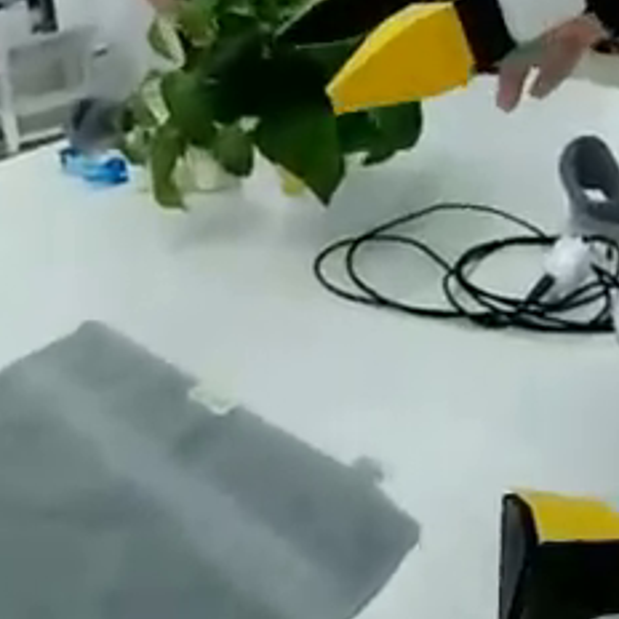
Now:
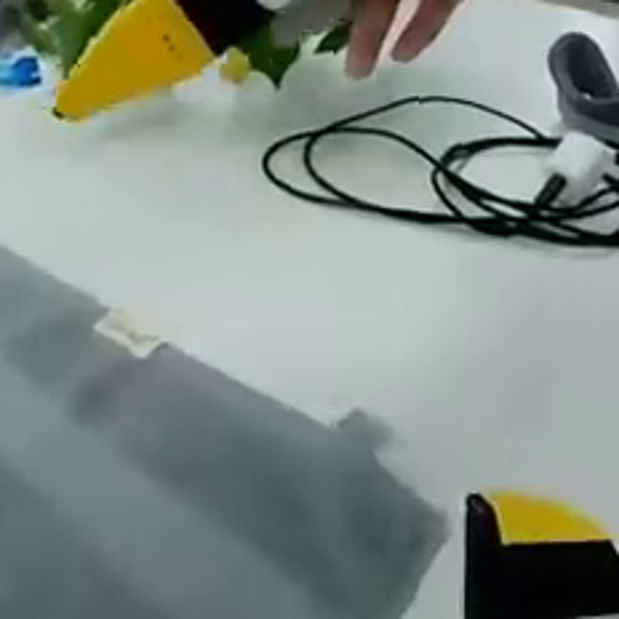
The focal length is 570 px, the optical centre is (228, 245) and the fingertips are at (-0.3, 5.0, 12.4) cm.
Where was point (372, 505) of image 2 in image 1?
[369, 516]
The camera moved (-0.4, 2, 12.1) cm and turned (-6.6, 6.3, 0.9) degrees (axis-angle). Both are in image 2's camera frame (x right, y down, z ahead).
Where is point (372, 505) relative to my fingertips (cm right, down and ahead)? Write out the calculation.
Same point in image 1: (369, 516)
Lens distortion: too large to triangulate
Depth ~ 19.9 cm
Right of the camera ~ 5.6 cm
Down from the camera ~ 10.1 cm
From the fingertips = (right, down, depth) - fingertips = (5.6, 10.1, 19.9) - (-0.3, 5.0, 12.4) = (5.9, 5.1, 7.5) cm
Is that point where the fingertips would close? no
